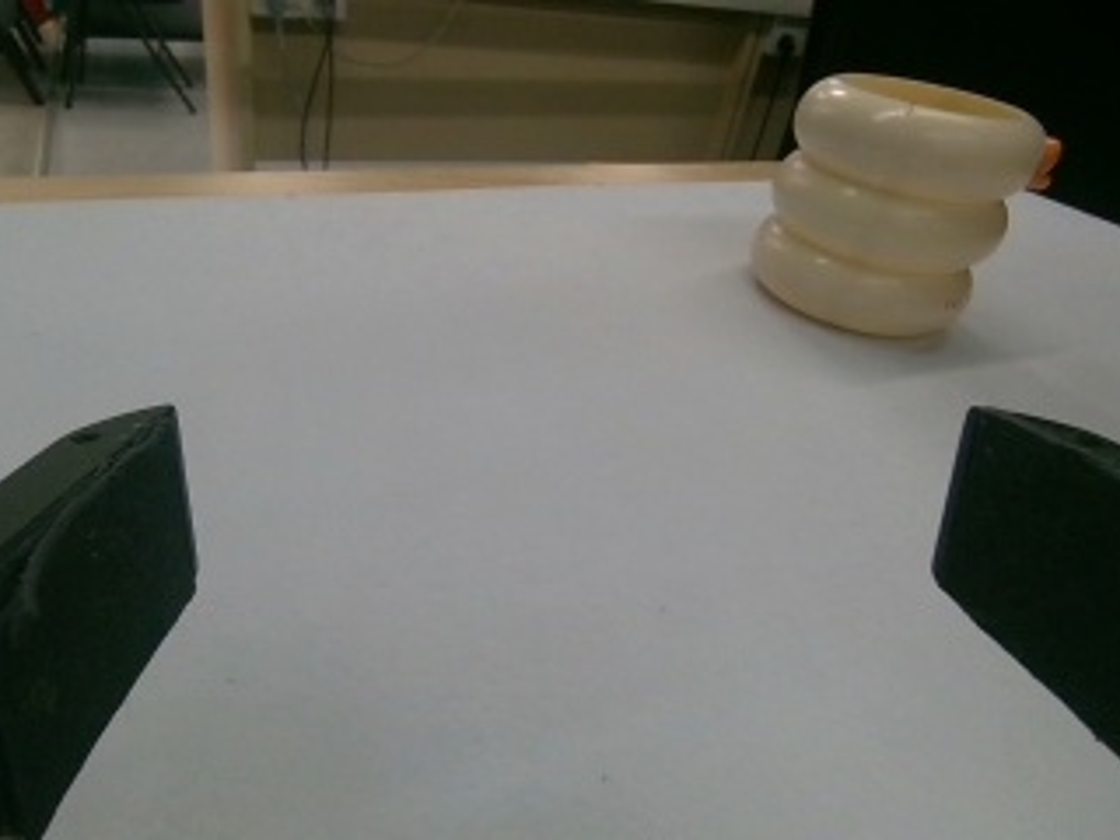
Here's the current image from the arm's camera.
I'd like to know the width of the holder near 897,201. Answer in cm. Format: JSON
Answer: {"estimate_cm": 10.0}
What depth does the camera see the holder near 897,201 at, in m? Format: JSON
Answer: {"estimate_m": 0.321}
